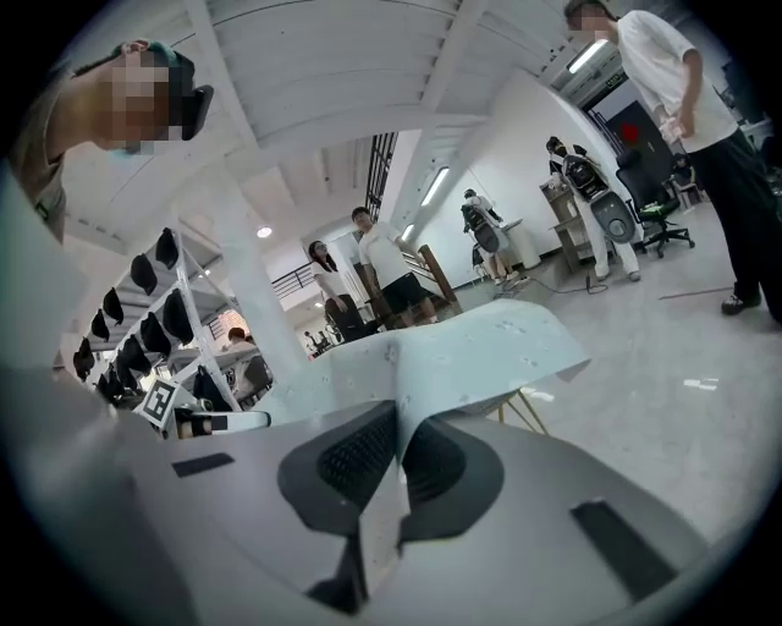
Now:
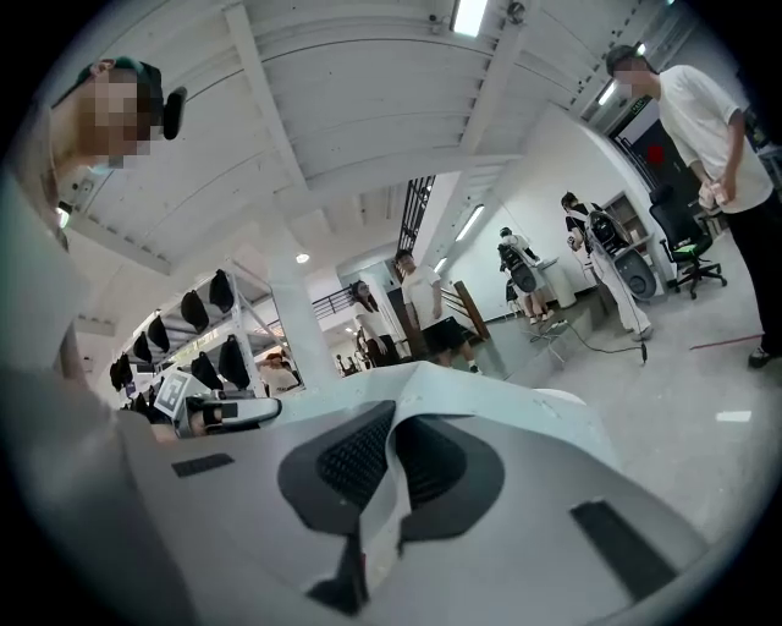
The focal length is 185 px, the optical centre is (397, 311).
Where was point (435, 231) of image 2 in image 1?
[399, 194]
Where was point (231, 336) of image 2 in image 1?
[175, 291]
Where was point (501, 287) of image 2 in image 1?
[468, 254]
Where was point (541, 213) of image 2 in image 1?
[507, 174]
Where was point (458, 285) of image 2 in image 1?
[423, 249]
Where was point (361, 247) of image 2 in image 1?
[326, 218]
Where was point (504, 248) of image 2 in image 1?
[467, 209]
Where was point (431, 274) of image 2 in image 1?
[393, 232]
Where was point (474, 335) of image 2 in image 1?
[441, 299]
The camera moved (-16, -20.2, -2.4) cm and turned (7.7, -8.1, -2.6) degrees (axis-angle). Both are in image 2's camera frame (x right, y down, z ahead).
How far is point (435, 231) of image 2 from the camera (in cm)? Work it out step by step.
In image 1: (399, 194)
Lens distortion: too large to triangulate
Estimated depth ≈ 365.8 cm
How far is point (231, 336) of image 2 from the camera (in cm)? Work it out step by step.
In image 1: (175, 291)
Lens distortion: too large to triangulate
Estimated depth ≈ 81.8 cm
